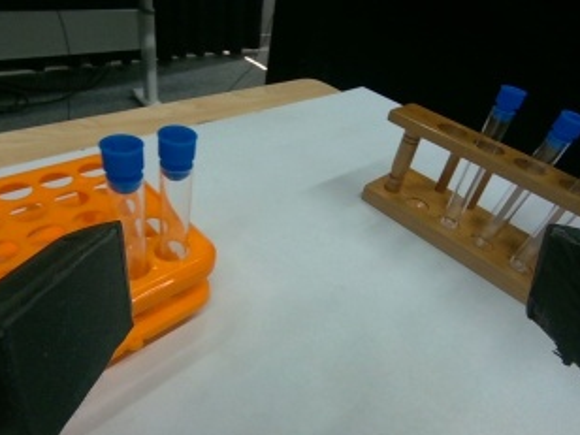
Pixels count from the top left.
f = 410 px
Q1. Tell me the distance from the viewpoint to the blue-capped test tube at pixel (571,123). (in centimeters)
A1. 24.0 centimeters

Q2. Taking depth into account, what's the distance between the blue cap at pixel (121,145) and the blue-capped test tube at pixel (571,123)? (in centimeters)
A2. 24.8 centimeters

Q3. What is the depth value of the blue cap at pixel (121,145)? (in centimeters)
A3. 15.5 centimeters

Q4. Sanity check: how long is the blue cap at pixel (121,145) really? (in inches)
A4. 0.9 inches

